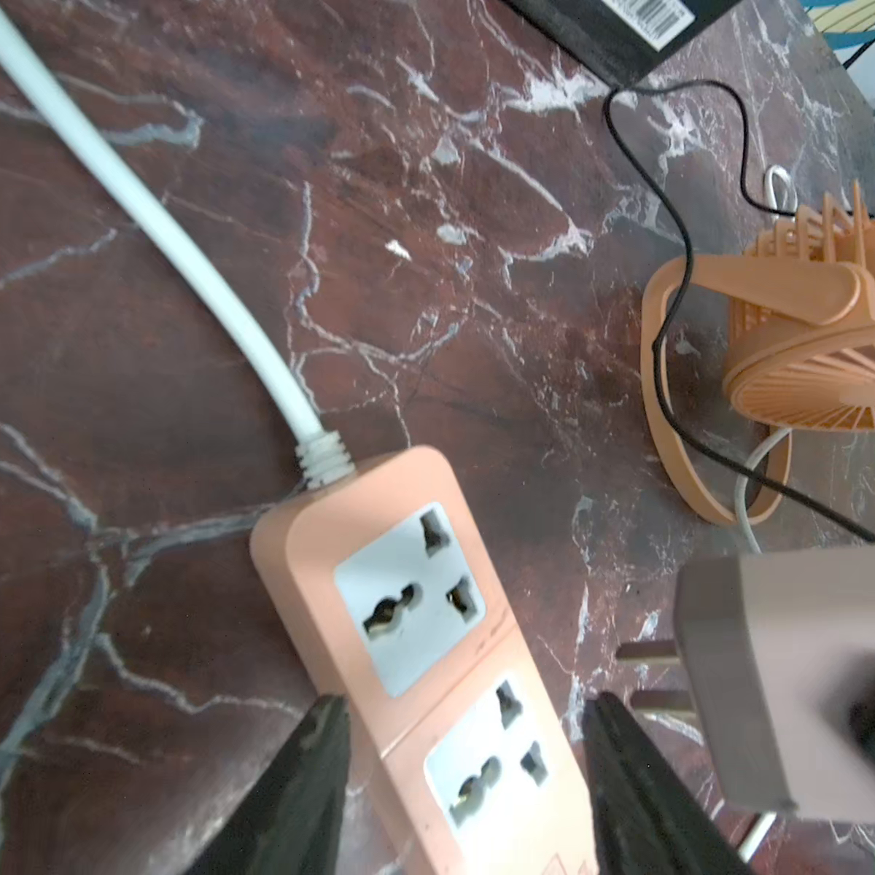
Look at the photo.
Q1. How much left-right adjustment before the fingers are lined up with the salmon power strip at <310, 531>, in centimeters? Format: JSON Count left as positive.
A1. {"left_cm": 3.4}

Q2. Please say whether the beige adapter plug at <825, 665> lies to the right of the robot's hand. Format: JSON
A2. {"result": true}

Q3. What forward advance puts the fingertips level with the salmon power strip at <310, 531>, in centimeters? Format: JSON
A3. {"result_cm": 2.7}

